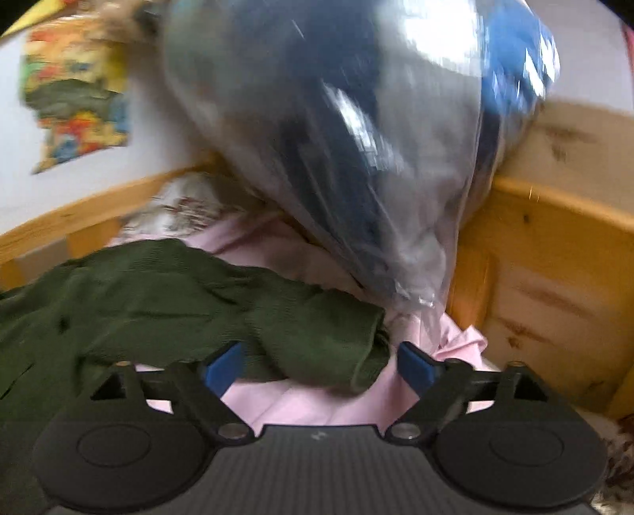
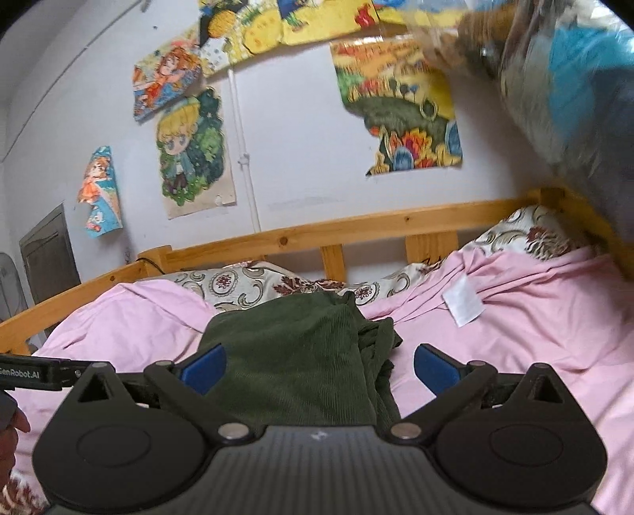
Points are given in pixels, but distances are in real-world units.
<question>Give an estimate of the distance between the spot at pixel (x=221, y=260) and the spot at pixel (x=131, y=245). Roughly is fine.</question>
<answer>44 centimetres.</answer>
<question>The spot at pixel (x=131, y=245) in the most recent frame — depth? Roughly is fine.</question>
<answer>86 centimetres.</answer>
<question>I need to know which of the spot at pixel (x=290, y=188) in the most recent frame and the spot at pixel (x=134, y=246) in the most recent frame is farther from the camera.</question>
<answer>The spot at pixel (x=134, y=246) in the most recent frame.</answer>
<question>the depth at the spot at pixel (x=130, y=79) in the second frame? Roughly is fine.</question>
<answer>71 centimetres.</answer>
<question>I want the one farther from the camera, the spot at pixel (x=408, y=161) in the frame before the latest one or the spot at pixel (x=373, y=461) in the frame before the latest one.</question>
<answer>The spot at pixel (x=408, y=161) in the frame before the latest one.</answer>
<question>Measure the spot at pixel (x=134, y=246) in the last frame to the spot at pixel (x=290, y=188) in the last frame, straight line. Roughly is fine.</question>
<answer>59 centimetres.</answer>
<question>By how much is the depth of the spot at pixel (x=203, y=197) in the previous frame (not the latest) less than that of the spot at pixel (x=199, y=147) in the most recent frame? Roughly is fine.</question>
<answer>34 centimetres.</answer>
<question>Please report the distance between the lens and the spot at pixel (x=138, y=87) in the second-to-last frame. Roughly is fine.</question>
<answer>41 centimetres.</answer>
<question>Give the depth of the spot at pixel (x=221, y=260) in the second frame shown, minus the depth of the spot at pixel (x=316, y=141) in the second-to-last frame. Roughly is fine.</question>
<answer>57 centimetres.</answer>
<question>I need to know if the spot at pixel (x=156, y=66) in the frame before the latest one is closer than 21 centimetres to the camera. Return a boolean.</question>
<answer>False</answer>
